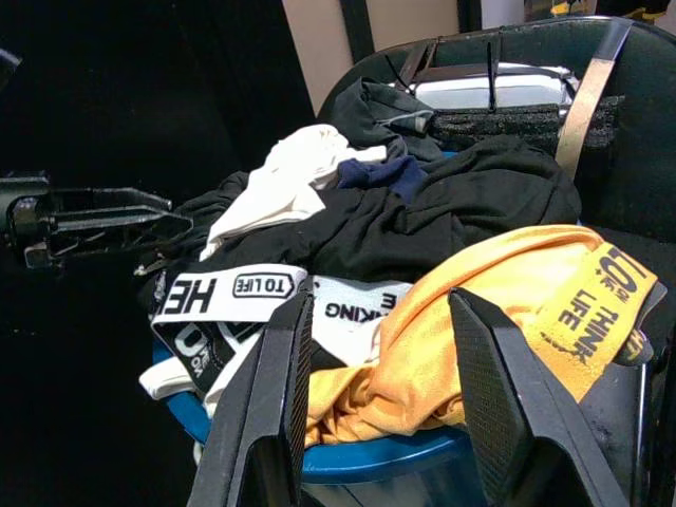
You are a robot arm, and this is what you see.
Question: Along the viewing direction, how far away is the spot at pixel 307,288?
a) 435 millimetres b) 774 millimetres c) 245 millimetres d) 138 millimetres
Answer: c

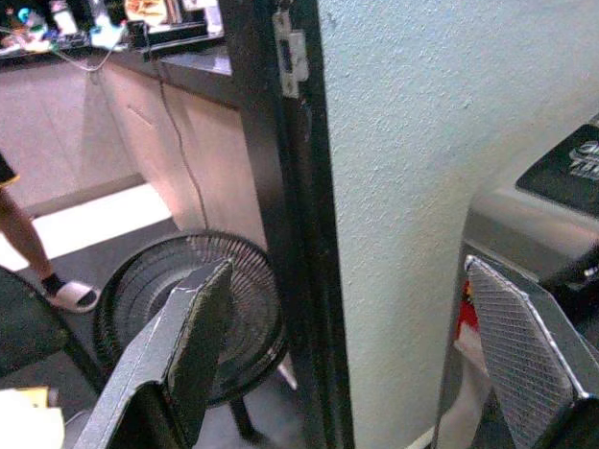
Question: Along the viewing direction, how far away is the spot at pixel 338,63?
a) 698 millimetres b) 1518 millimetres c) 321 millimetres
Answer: c

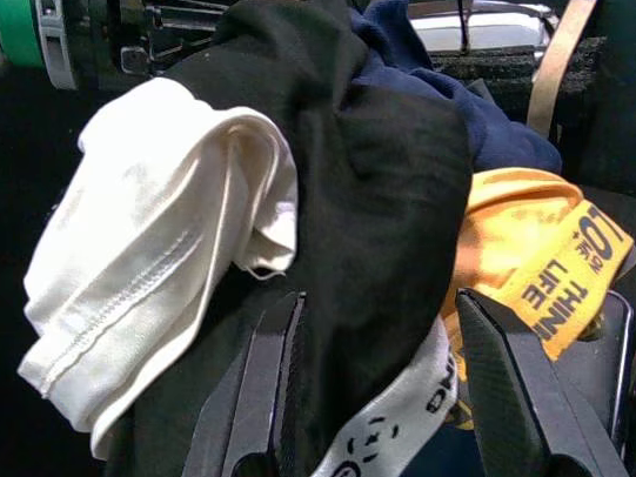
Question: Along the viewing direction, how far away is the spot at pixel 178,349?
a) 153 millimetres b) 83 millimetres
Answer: a

